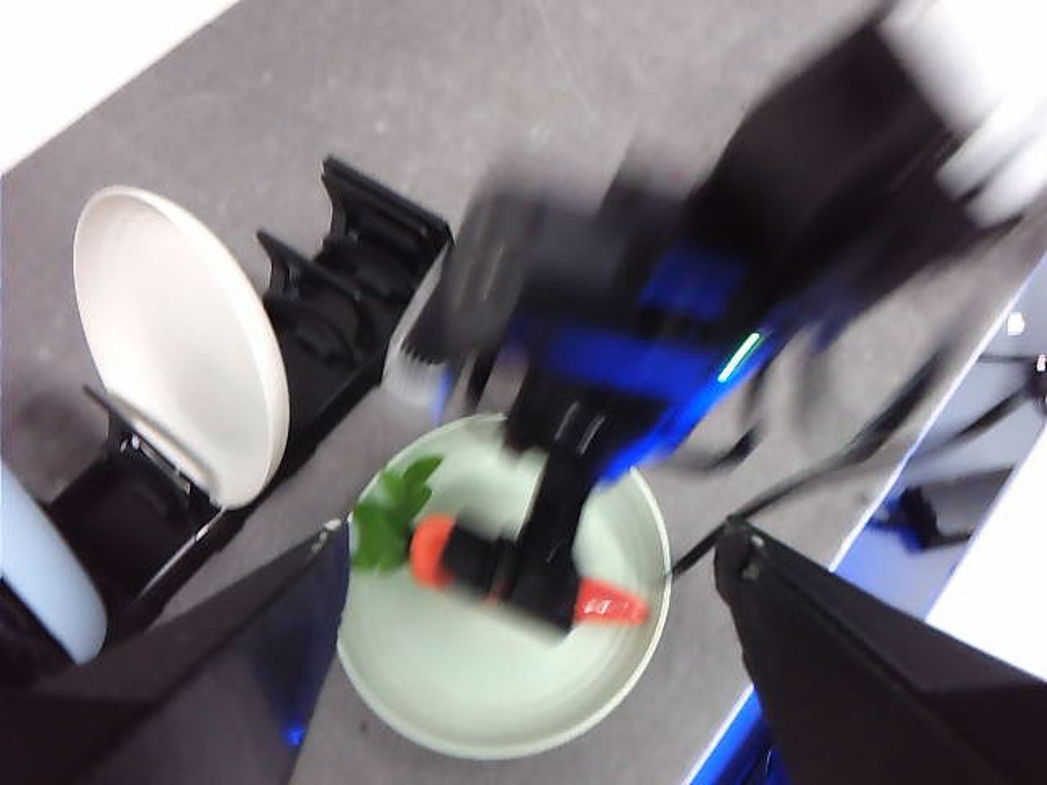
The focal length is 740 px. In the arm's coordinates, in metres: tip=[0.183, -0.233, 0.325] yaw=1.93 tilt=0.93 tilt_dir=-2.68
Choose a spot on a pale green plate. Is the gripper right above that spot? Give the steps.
Pale green plate: pixel (470, 677)
Where the gripper would land: (623, 755)
Offset right in the picture ≈ -0.084 m
Offset up in the picture ≈ 0.041 m
Picture right, in the arm's axes = (cos(yaw), sin(yaw)) = (cos(1.93), sin(1.93)) = (-0.352, 0.936)
Picture up, in the arm's axes = (-sin(yaw), cos(yaw)) = (-0.936, -0.352)
Move = offset right × picture right + offset up × picture up = -0.084 × (-0.352, 0.936) + 0.041 × (-0.936, -0.352) = (-0.009, -0.093) m
Goal = tip + move = (0.183, -0.233) + (-0.009, -0.093) = (0.174, -0.326) m
Length of the move = √((-0.009)² + (-0.093)²) = 0.093 m
Lined up (within 0.02 m)? 0.093 ≥ 0.02, so no
